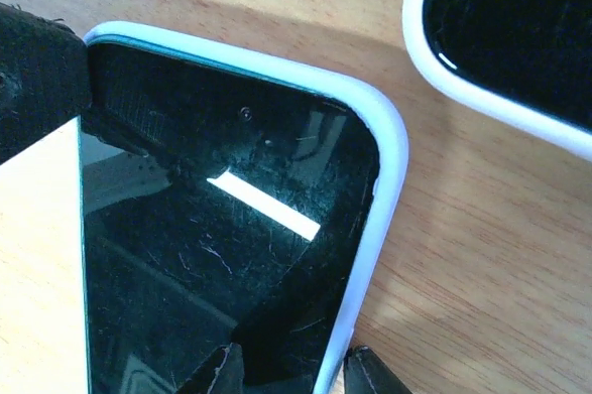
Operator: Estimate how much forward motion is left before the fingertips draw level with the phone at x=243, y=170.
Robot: 1.0 cm
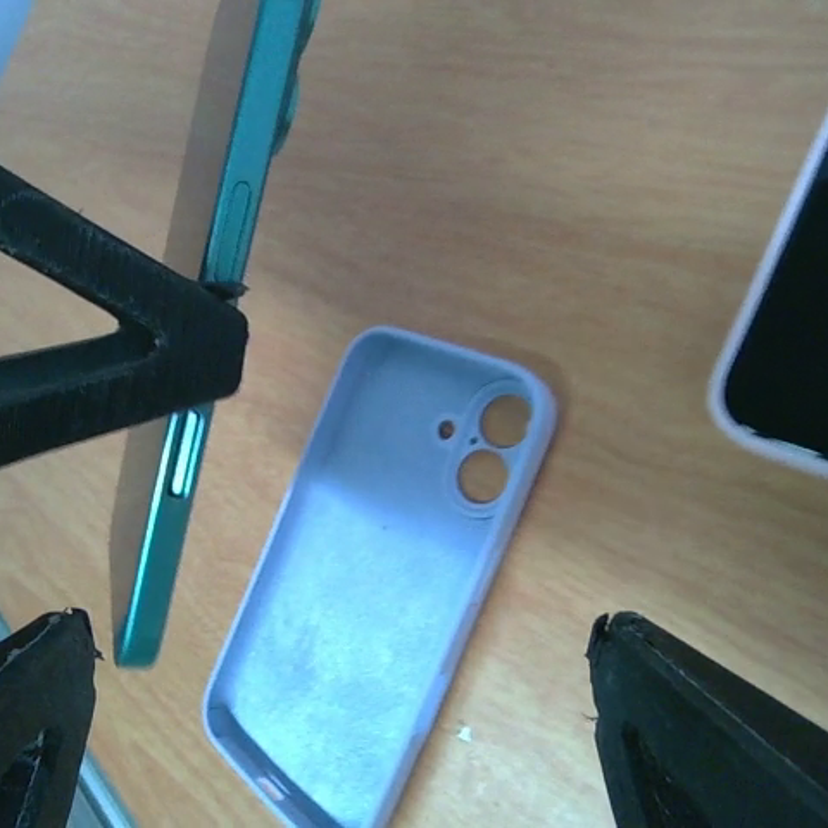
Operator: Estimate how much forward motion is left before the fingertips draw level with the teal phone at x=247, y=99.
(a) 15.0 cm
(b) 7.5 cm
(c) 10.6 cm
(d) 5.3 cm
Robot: d
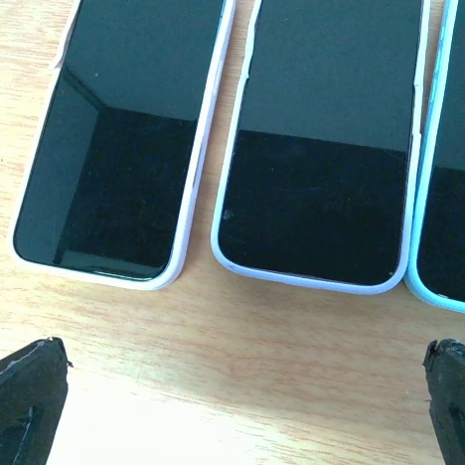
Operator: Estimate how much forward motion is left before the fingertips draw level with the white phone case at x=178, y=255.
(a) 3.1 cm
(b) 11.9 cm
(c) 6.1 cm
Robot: c
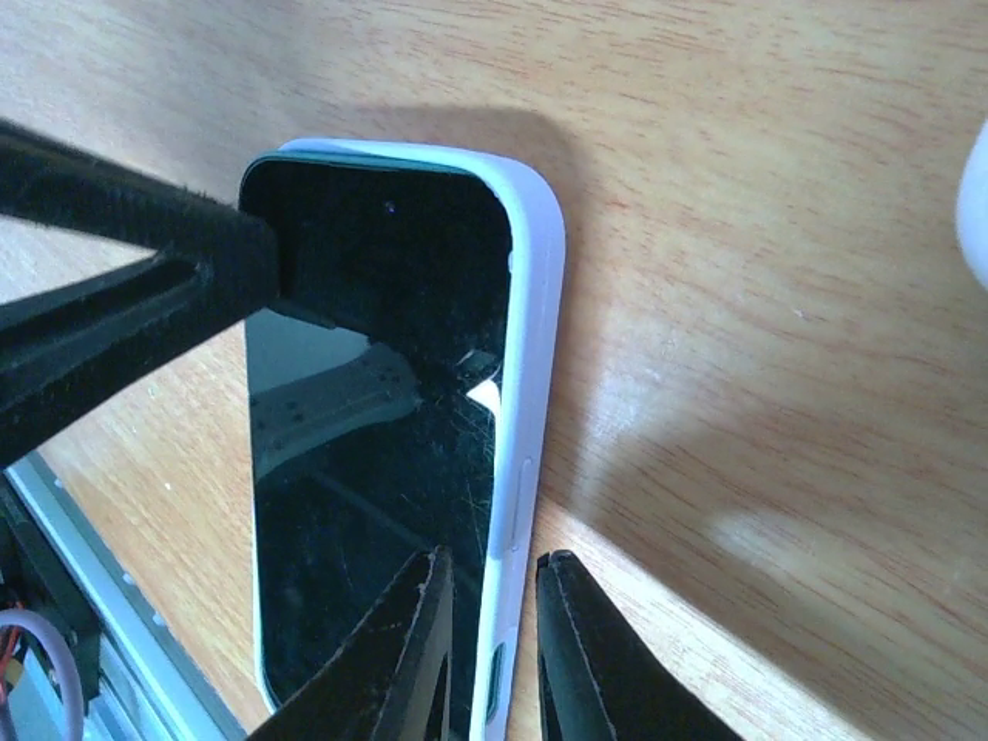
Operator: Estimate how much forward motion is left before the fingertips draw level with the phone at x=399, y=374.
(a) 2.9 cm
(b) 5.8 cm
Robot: a
